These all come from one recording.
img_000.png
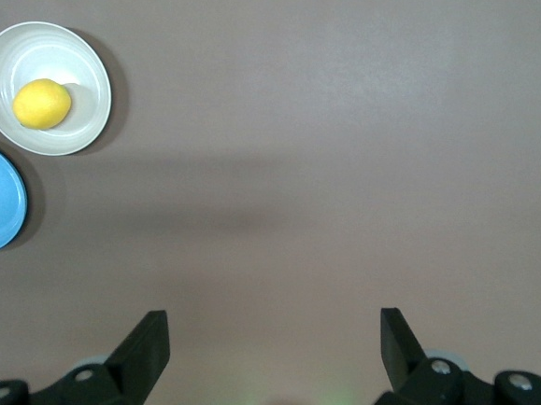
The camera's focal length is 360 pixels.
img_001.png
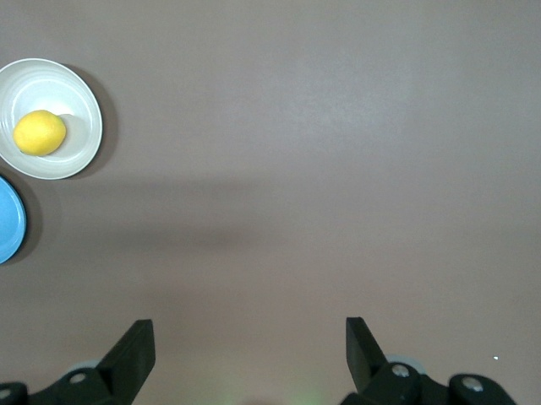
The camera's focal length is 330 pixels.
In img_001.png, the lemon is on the left.
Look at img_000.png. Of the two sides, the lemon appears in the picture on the left.
